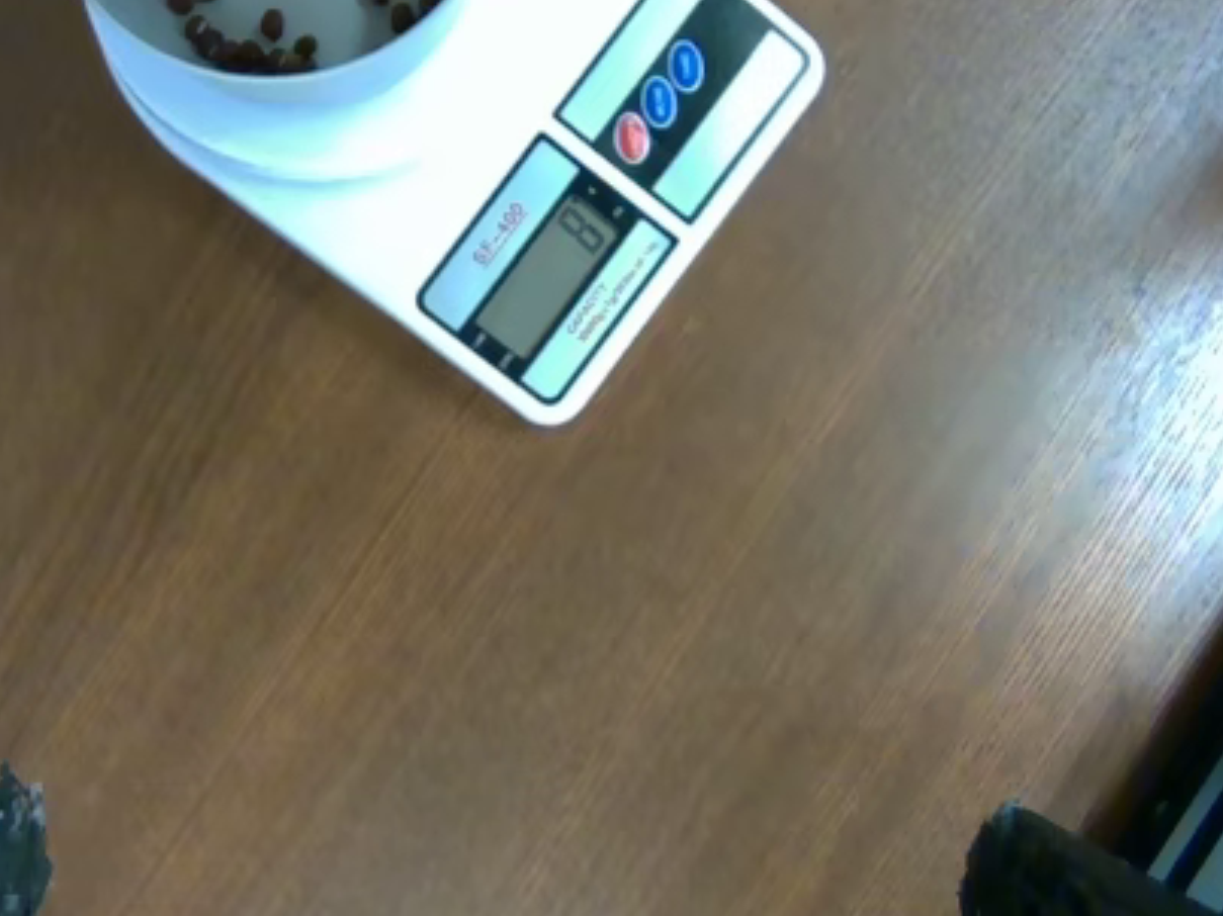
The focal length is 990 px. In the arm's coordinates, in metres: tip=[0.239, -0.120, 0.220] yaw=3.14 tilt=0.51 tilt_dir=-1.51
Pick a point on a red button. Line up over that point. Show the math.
Red button: at (629, 128)
Going straight down, the gripper lands at: (541, 642)
Error right in the image ≈ 0.027 m
Error up in the image ≈ 0.163 m
Image right, in the arm's axes = (cos(yaw), sin(yaw)) = (cos(3.14), sin(3.14)) = (-1.000, 0.002)
Image up, in the arm's axes = (-sin(yaw), cos(yaw)) = (-0.002, -1.000)
Move = error right * image right + error up * image up = 0.027 * (-1.000, 0.002) + 0.163 * (-0.002, -1.000) = (-0.027, -0.163) m
New position = tip + move = (0.239, -0.120) + (-0.027, -0.163) = (0.212, -0.283) m
Distance to move = sqrt((-0.027)^2 + (-0.163)^2) = 0.165 m
Lined up before the move (within 0.02 m)? 0.165 >= 0.02, so no
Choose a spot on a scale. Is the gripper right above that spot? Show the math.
Scale: at (508, 189)
Going straight down, the gripper lands at: (541, 642)
Error right in the image ≈ -0.011 m
Error up in the image ≈ 0.143 m
Image right, in the arm's axes = (cos(yaw), sin(yaw)) = (cos(3.14), sin(3.14)) = (-1.000, 0.002)
Image up, in the arm's axes = (-sin(yaw), cos(yaw)) = (-0.002, -1.000)
Move = error right * image right + error up * image up = -0.011 * (-1.000, 0.002) + 0.143 * (-0.002, -1.000) = (0.011, -0.143) m
New position = tip + move = (0.239, -0.120) + (0.011, -0.143) = (0.250, -0.263) m
Distance to move = sqrt(0.011^2 + (-0.143)^2) = 0.143 m
Lined up (within 0.02 m)? 0.143 >= 0.02, so no
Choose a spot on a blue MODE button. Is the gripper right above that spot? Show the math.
Blue MODE button: at (684, 59)
Going straight down, the gripper lands at: (541, 642)
Error right in the image ≈ 0.044 m
Error up in the image ≈ 0.186 m
Image right, in the arm's axes = (cos(yaw), sin(yaw)) = (cos(3.14), sin(3.14)) = (-1.000, 0.002)
Image up, in the arm's axes = (-sin(yaw), cos(yaw)) = (-0.002, -1.000)
Move = error right * image right + error up * image up = 0.044 * (-1.000, 0.002) + 0.186 * (-0.002, -1.000) = (-0.044, -0.186) m
New position = tip + move = (0.239, -0.120) + (-0.044, -0.186) = (0.195, -0.306) m
Distance to move = sqrt((-0.044)^2 + (-0.186)^2) = 0.191 m
Lined up (within 0.02 m)? 0.191 >= 0.02, so no
